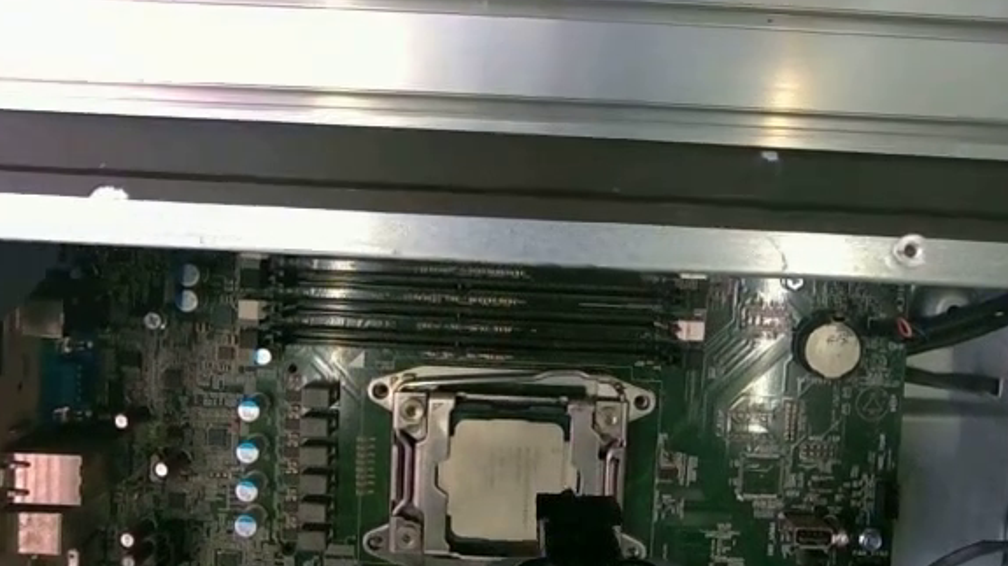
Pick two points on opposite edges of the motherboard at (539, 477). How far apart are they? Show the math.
Physical span ≈ 30.6 cm
Endpoints: (11, 454), (895, 493)
Apparent span = √((895 − 11)² + (493 − 454)²) = 885 px
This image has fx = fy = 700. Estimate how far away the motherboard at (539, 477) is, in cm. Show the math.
Depth = focal length × physical span ÷ apparent span = 700 × 30.6 ÷ 885 = 24.2 cm
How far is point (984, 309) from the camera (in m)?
0.263
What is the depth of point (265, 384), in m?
0.253
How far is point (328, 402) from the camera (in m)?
0.248
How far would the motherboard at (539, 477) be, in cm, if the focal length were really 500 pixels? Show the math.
Depth = focal length × physical span ÷ apparent span = 500 × 30.6 ÷ 885 = 17.3 cm
